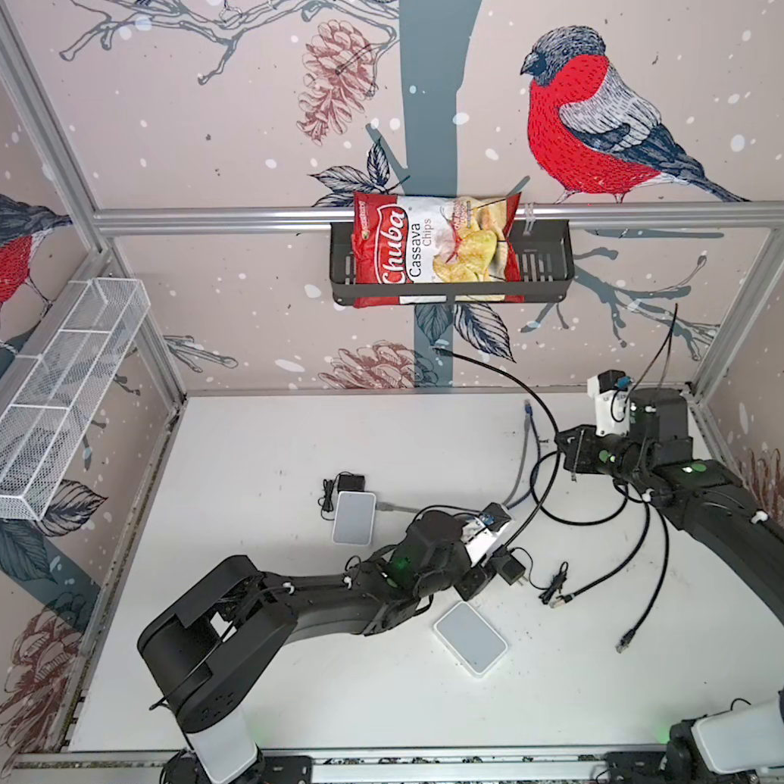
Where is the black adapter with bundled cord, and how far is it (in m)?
(345, 482), 1.051 m
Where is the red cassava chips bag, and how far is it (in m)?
(398, 238), 0.907 m
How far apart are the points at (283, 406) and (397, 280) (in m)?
0.457
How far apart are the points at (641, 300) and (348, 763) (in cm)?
99.6
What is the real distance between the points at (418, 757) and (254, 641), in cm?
44.1
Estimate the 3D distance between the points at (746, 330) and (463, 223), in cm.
66.9
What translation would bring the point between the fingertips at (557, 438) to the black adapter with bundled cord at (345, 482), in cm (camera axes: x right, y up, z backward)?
-35.6, -8.4, -18.3
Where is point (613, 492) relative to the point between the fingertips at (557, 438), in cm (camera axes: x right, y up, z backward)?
5.4, -7.6, 9.8
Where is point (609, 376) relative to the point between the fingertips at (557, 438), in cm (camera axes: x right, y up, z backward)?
4.6, 8.6, 10.0
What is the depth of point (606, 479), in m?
1.092
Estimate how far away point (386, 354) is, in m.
1.234
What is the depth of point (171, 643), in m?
0.479
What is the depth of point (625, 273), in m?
1.093
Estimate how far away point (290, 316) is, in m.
1.154
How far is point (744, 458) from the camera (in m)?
1.132
